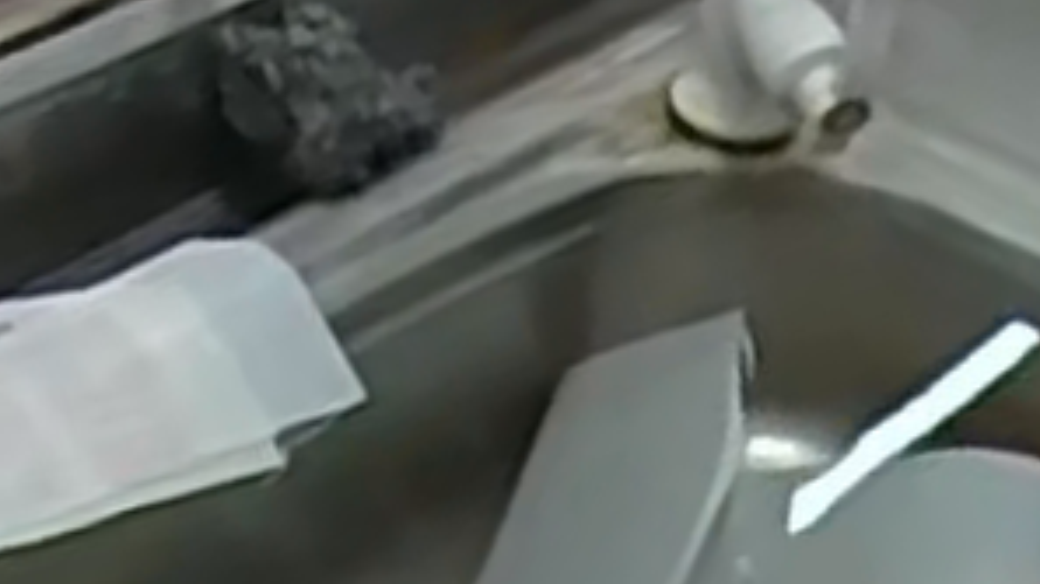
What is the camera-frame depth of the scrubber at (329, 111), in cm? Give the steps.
Opposite edges: (216, 102), (439, 102)
True span parallel to the image plane ≈ 6.9 cm
Apparent span = 439 - 216 = 223 px
Focal length ≈ 2540 px
Distance from the camera = focal length · true span / apparent span = 2540 · 6.9 / 223 = 78.6 cm
